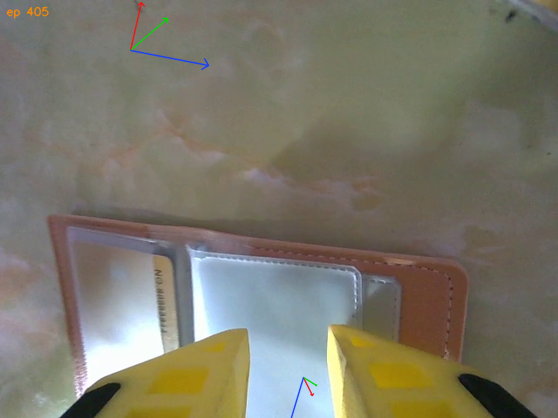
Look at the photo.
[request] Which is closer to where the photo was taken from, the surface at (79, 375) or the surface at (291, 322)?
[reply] the surface at (291, 322)
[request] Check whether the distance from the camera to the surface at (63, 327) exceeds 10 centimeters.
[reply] yes
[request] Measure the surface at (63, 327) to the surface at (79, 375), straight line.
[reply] 2.6 centimeters
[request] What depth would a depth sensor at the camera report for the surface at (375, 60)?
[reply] 8.4 centimeters
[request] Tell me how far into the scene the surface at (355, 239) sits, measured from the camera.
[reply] 9.5 centimeters
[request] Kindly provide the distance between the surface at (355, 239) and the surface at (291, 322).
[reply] 3.2 centimeters
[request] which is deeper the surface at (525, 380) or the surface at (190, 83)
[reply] the surface at (190, 83)
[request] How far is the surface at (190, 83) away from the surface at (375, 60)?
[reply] 5.8 centimeters
